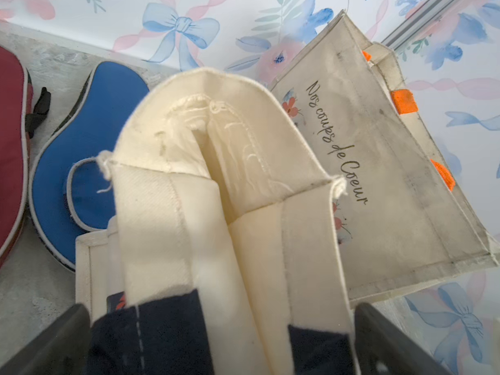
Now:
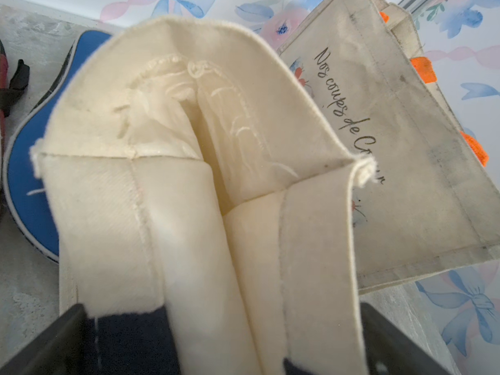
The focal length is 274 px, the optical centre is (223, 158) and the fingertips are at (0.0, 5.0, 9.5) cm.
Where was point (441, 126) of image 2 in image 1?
[414, 154]
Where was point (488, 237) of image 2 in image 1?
[455, 253]
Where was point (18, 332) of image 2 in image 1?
[36, 332]
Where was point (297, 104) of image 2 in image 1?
[292, 139]
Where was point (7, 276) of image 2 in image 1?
[27, 282]
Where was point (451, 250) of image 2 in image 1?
[425, 265]
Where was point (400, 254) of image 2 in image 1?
[381, 268]
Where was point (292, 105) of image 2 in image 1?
[288, 139]
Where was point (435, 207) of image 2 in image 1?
[410, 226]
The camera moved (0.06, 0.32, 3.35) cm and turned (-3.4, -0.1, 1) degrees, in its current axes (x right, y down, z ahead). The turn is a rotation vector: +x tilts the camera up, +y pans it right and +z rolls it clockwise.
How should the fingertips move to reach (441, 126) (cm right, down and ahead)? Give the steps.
Same point in image 1: (414, 154)
Lens distortion: small
Without the rotation = (414, 154) rotated by (3.4, 0.1, -1) degrees = (415, 134)
Disparity in x = 415 - 441 = -26 px
Pixels from centre = 415 - 223 = 192 px
Depth = (focal length * move right - pixels from centre * move ahead) / disparity = (274 * 0.06 - 192 * 3.35) / (-26) = (16.44 - 643.2) / (-26) = -626.76 / (-26) = 24.1 cm
Right of the camera = (x - centre x) * depth / focal length = (441 - 223) * 24.1 / 274 = 19.2 cm
Down from the camera = (y - centre y) * depth / focal length = (126 - 158) * 24.1 / 274 = -2.8 cm
From the fingertips = (right, down, depth) - fingertips = (19.2, -2.8, 24.1) - (0.0, 5.0, 9.5) = (19.2, -7.8, 14.6) cm
Would the fingertips close on that exact spot? no
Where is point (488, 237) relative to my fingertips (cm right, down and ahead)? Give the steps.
Same point in image 1: (455, 253)
Lens distortion: small
Without the rotation = (455, 253) rotated by (3.4, 0.1, -1) degrees = (453, 231)
Disparity in x = 453 - 488 = -35 px
Pixels from centre = 453 - 223 = 230 px
Depth = (focal length * move right - pixels from centre * move ahead) / disparity = (274 * 0.06 - 230 * 3.35) / (-35) = (16.44 - 770.5) / (-35) = -754.06 / (-35) = 21.5 cm
Right of the camera ≈ 20.9 cm
Down from the camera ≈ 5.8 cm
From the fingertips = (right, down, depth) - fingertips = (20.9, 5.8, 21.5) - (0.0, 5.0, 9.5) = (20.9, 0.8, 12.0) cm
Would the fingertips close on that exact spot? no
